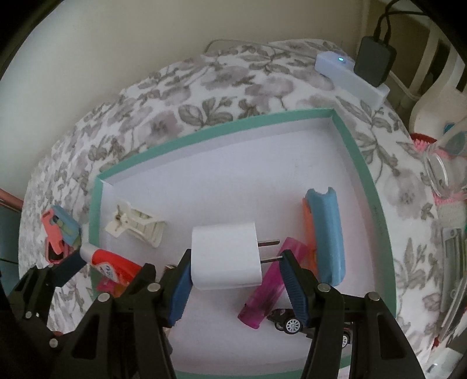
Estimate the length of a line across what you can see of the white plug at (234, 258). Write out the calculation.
True size: about 4.1 cm
Endpoints: (233, 223), (236, 288)
Size in pixels = sqrt((236 - 233)^2 + (288 - 223)^2) = 65 px
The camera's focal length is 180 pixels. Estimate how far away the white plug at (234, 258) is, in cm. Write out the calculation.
Depth = focal length * true size / size in pixels = 180 * 4.1 / 65 = 11.4 cm
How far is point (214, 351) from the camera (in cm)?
12.8
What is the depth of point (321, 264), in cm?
10.3
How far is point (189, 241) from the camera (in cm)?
16.2
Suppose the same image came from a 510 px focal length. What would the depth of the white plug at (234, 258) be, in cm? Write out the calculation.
Depth = focal length * true size / size in pixels = 510 * 4.1 / 65 = 32.2 cm
